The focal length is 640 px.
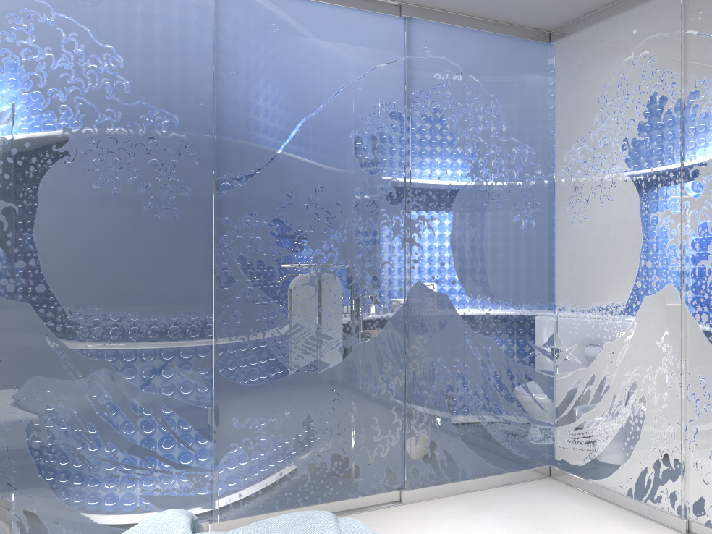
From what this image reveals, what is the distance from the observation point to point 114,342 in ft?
9.58

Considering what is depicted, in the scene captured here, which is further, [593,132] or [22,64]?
[593,132]

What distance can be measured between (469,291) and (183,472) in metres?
1.82

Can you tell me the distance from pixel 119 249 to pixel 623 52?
2794 millimetres

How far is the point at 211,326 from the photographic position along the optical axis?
3.11 meters

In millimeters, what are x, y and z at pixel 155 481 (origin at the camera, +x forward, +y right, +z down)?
(2999, -939, 1003)

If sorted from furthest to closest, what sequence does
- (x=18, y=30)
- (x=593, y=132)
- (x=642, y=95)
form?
(x=593, y=132) → (x=642, y=95) → (x=18, y=30)

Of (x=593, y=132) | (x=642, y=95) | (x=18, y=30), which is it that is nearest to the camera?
(x=18, y=30)

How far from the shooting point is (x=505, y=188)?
3819 millimetres

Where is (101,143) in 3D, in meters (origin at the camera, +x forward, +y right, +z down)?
(2.89, -1.15, -0.56)

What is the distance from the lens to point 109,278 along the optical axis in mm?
2907

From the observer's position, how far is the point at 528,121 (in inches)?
153

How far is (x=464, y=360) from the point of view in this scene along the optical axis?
3.70 m

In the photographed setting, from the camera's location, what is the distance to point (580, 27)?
12.2 feet

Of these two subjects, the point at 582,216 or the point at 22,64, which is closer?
the point at 22,64

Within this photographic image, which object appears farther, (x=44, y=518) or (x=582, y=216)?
(x=582, y=216)

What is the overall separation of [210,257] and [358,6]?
155 cm

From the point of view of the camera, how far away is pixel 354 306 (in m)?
3.42

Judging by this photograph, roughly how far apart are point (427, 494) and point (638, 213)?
191 cm

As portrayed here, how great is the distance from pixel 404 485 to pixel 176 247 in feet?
5.85

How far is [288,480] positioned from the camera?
3261mm

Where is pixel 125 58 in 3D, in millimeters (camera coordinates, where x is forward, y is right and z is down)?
(2932, -1057, -954)

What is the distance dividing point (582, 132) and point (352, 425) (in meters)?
2.12
